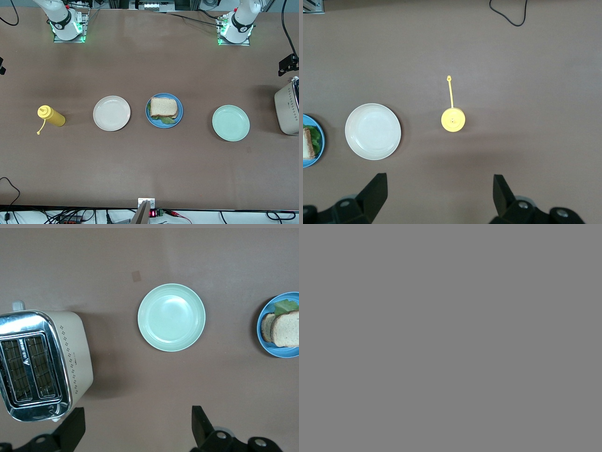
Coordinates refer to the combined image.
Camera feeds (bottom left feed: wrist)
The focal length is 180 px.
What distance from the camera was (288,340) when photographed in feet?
1.733

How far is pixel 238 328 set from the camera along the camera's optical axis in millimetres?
564

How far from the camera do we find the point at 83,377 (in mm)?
476

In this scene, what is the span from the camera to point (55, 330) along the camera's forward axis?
38.3 cm

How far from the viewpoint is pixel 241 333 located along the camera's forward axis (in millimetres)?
566

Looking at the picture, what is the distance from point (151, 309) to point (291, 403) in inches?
22.09

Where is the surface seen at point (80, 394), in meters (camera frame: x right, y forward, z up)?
(-0.180, 0.457, -0.134)

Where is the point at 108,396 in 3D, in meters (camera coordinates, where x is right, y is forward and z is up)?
(-0.141, 0.594, -0.180)

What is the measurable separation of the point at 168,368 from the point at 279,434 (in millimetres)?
451

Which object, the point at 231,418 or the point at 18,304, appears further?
the point at 231,418

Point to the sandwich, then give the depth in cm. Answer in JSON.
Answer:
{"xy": [286, 328], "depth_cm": 51.6}

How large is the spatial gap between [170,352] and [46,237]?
499 mm

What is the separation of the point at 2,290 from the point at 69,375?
37.4 cm

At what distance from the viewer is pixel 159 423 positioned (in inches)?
24.04

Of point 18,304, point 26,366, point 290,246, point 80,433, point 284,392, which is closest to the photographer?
point 80,433

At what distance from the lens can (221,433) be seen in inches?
4.09

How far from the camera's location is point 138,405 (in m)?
0.600

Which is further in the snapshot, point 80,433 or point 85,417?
point 85,417

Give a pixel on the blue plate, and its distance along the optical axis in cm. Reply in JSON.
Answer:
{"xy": [280, 352], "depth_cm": 56.1}
